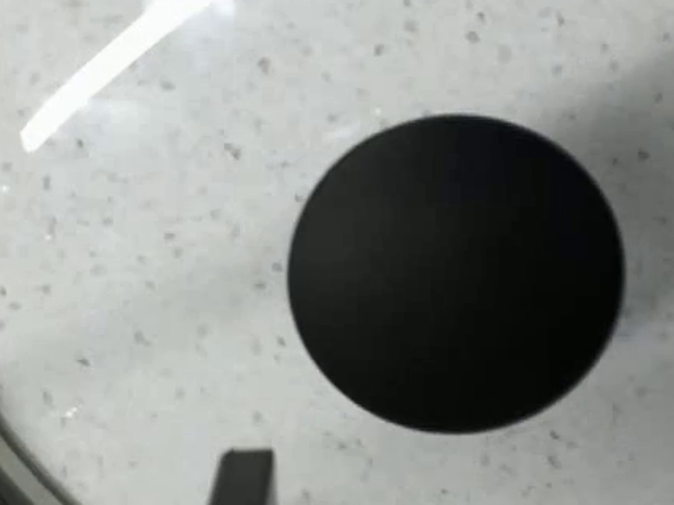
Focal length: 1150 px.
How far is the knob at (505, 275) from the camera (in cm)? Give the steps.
True size ~ 5.7 cm
Edge pixels: (288, 275), (624, 275)
Apparent size = 624 - 288 = 336 px
Distance = focal length * true size / apparent size = 1150 * 5.7 / 336 = 19.5 cm
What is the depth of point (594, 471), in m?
0.286
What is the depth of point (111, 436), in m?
0.292
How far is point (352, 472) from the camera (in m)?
0.291
